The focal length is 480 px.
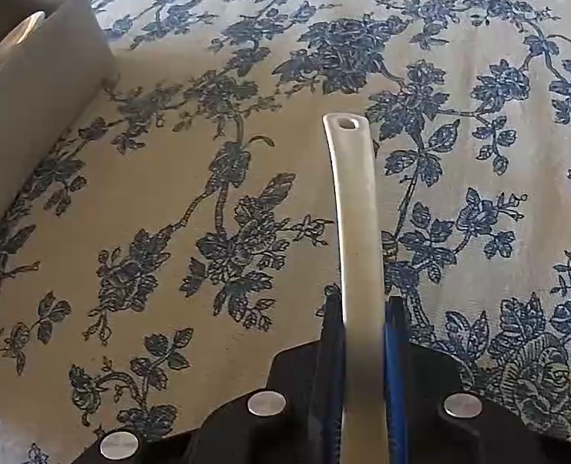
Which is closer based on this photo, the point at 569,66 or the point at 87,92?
the point at 569,66

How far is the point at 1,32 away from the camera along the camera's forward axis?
26.2 centimetres

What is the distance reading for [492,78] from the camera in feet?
0.62

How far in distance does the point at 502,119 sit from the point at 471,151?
2.3 centimetres

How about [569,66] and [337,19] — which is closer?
[569,66]

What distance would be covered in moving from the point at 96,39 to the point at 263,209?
0.14 meters

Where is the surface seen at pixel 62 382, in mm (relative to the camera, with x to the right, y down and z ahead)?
(-81, 54, 151)

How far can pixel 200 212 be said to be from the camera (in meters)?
0.18

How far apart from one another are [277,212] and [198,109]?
73 mm

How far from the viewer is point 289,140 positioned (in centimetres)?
19.0

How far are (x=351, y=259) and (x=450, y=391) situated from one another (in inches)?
1.70

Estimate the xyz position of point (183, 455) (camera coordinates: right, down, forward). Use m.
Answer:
(-0.019, 0.040, 0.078)

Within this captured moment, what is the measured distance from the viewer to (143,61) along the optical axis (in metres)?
0.24

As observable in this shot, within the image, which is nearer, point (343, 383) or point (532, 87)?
point (343, 383)

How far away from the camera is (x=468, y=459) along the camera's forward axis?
69 millimetres

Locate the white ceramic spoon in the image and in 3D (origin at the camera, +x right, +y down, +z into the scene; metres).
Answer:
(355, 216), at (0.018, -0.004, 0.120)

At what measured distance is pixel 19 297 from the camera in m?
0.17

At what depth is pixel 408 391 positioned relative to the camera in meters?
0.09
